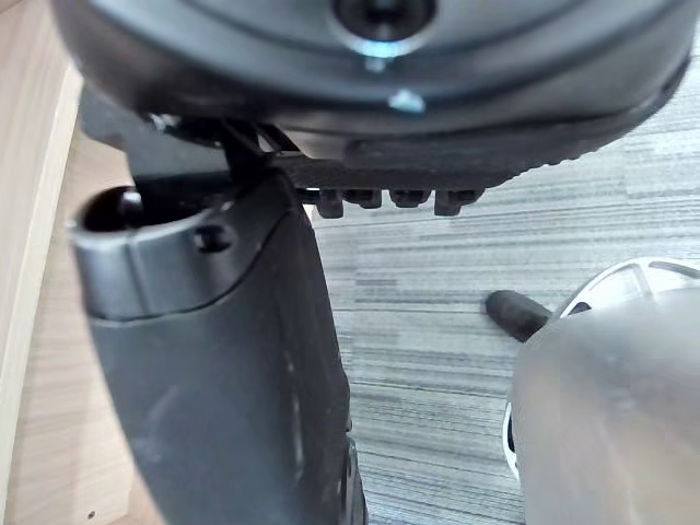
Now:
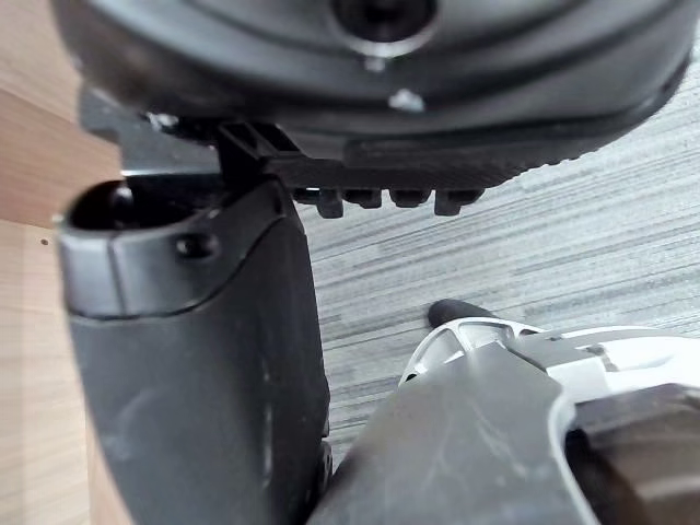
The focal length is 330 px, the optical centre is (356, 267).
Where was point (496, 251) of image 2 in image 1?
[577, 252]
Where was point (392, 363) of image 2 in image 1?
[436, 339]
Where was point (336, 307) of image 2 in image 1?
[393, 272]
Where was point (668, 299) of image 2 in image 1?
out of view
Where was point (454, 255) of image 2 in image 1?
[530, 247]
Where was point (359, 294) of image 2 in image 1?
[419, 265]
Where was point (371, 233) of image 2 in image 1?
hidden
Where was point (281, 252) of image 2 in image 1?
on the gripper
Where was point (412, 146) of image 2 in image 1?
on the gripper
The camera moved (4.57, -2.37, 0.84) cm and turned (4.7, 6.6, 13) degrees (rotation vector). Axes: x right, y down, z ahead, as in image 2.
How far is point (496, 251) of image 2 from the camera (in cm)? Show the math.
In image 1: (577, 252)
Lens distortion: small
With the camera's turn undone = (577, 252) rotated by (-4.7, -6.6, -13) degrees = (520, 237)
Parallax in x = 520 - 496 = 24 px
Pixels from centre = 520 - 356 = 164 px
Depth = (focal length * move right - pixels from centre * move ahead) / parallax = (330 * 4.57 - 164 * 0.84) / 24 = (1508.1 - 137.76) / 24 = 1370.34 / 24 = 57.1 cm
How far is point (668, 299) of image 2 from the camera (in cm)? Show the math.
In image 1: out of view, so can't triangulate
Estimated depth: about 49.0 cm
